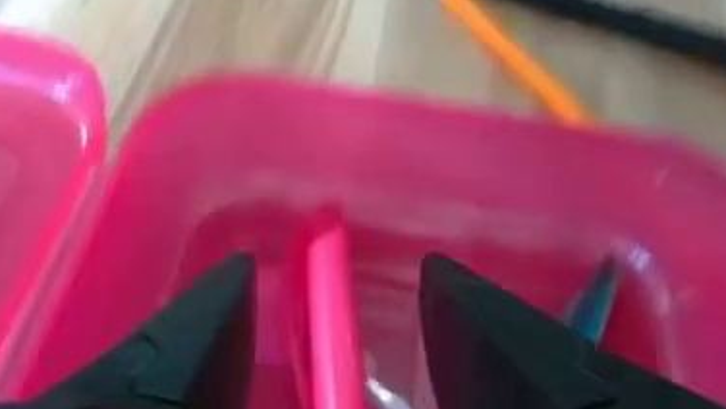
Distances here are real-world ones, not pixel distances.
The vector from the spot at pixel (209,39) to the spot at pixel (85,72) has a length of 4 centimetres.
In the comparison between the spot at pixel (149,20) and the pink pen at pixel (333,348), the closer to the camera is the pink pen at pixel (333,348).
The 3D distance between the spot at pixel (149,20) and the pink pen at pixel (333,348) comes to 14 centimetres.
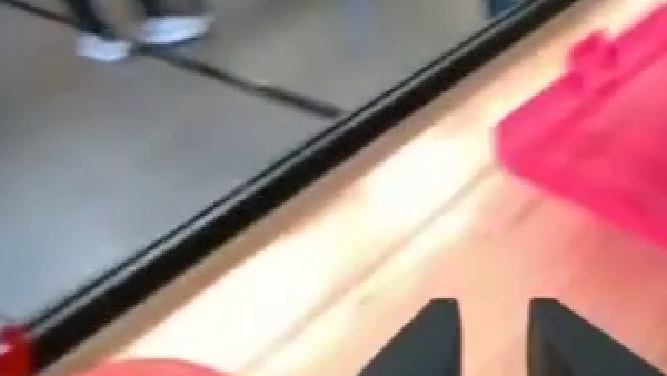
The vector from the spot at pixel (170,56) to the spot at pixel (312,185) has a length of 269 centimetres.
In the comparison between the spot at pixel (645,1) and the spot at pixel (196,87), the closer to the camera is the spot at pixel (645,1).
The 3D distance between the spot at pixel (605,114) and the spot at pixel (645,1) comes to 20 centimetres.
